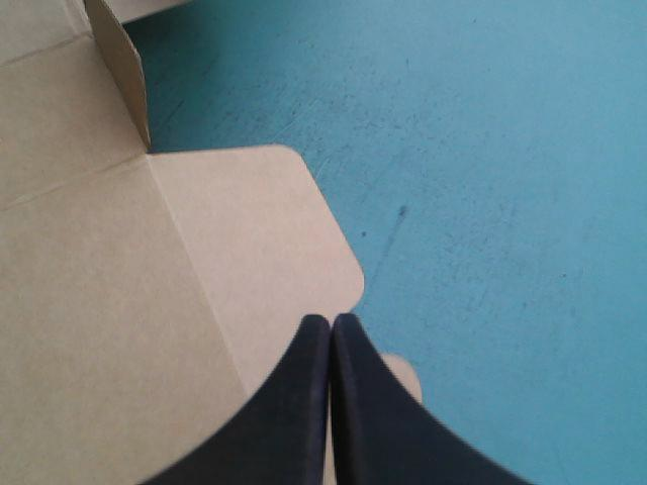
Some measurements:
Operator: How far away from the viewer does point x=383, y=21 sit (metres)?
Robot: 0.457 m.
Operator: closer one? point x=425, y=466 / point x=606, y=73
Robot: Point x=425, y=466.
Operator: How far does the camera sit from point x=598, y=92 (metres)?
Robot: 0.463 m.
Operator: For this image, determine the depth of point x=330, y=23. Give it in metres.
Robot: 0.446 m.
